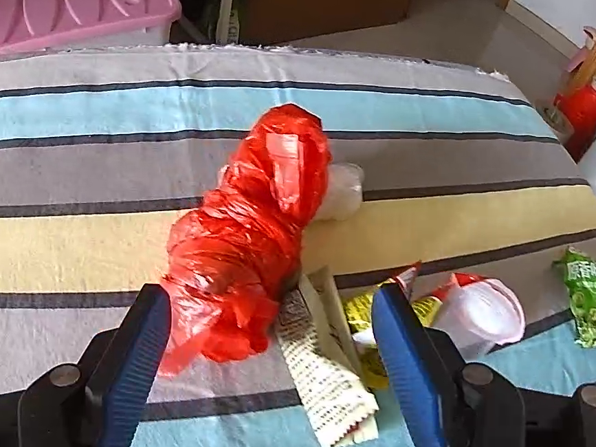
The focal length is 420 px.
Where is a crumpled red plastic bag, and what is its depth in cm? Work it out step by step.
Pixel: (252, 223)
Opposite edges: (185, 212), (295, 281)
Size in the image = √((295 - 185)² + (281 - 212)²) = 130 px
True size ≈ 5.2 cm
Distance = focal length × true size / size in the image = 420 × 5.2 / 130 = 16.8 cm
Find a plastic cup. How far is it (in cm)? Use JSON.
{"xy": [482, 313], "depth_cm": 16.8}
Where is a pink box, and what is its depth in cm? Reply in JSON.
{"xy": [46, 10], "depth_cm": 67.2}
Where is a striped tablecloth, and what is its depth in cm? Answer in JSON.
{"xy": [5, 251], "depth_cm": 17.6}
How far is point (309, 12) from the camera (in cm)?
128.5
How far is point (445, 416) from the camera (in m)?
0.065
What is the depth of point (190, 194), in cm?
22.0
